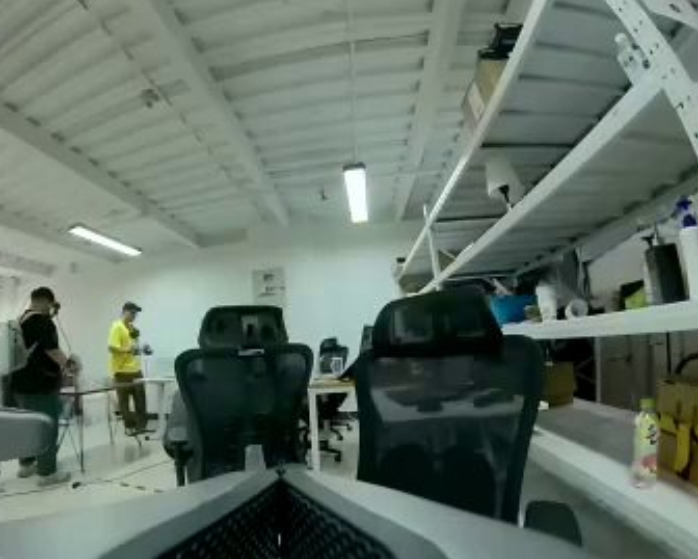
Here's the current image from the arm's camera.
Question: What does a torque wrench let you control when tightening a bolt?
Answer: It lets you control how much turning force is applied to the bolt.

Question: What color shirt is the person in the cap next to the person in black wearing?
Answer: That person is wearing a yellow shirt.

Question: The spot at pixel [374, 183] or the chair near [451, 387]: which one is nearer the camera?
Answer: The chair near [451, 387], it seems.

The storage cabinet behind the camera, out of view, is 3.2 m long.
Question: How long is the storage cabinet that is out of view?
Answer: 3.2 m

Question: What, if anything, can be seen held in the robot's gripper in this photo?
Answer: Nothing can be seen held in a gripper.

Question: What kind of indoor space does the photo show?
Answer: A workshop or office with white walls

